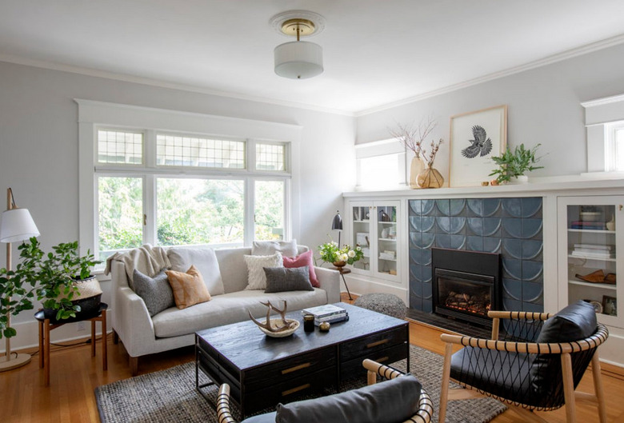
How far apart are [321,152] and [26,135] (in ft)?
10.9

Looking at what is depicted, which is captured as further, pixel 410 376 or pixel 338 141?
pixel 338 141

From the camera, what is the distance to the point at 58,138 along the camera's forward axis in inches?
143

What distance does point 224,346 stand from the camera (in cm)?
239

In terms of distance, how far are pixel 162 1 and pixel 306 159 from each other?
9.70ft

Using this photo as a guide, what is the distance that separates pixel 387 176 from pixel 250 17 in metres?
3.13

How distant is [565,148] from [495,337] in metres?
2.14

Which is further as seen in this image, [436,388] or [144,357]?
[144,357]

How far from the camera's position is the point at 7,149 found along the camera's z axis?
134 inches

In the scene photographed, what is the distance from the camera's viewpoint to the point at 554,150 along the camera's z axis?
3.65 metres

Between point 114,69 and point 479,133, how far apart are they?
12.5 feet

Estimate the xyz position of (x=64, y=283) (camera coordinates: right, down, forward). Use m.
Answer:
(-1.75, 0.51, 2.72)

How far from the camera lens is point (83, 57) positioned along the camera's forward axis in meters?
3.44

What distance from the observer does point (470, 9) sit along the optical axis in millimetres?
2648

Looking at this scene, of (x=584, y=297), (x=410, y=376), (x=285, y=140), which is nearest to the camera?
(x=410, y=376)

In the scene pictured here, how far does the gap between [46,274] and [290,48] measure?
236 cm

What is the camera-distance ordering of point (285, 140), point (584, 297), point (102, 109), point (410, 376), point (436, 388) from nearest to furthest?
point (410, 376) → point (436, 388) → point (584, 297) → point (102, 109) → point (285, 140)

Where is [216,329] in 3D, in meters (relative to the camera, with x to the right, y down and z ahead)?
(-0.68, 0.83, 2.73)

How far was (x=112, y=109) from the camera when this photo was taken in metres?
3.86

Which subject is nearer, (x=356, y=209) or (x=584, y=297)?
(x=584, y=297)

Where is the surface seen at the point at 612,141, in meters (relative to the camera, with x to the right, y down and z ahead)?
(2.59, -0.61, 3.33)

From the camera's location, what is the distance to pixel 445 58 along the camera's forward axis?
141 inches

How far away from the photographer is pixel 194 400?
2549mm
